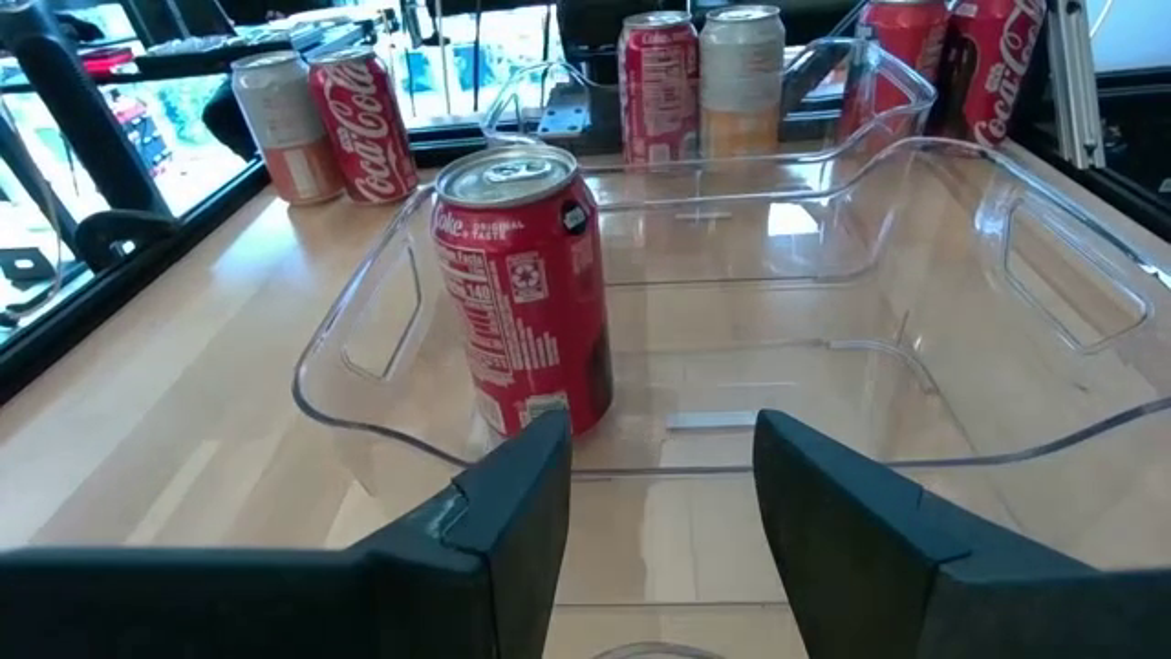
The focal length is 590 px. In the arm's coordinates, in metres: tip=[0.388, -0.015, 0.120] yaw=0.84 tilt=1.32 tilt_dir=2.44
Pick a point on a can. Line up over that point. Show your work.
Can: pixel (527, 302)
Spot straight below the gripper: below the image
Gap right in the image ≈ -0.038 m
Gap up in the image ≈ 0.110 m
Image right, in the arm's axes = (cos(yaw), sin(yaw)) = (cos(0.84), sin(0.84)) = (0.667, 0.745)
Image up, in the arm's axes = (-sin(yaw), cos(yaw)) = (-0.745, 0.667)
Move = gap right × image right + gap up × image up = -0.038 × (0.667, 0.745) + 0.110 × (-0.745, 0.667) = (-0.107, 0.045) m
Goal = tip + move = (0.388, -0.015) + (-0.107, 0.045) = (0.281, 0.030) m
Distance to move = √((-0.107)² + 0.045²) = 0.116 m
Lined up before moving (within 0.02 m)? 0.116 ≥ 0.02, so no
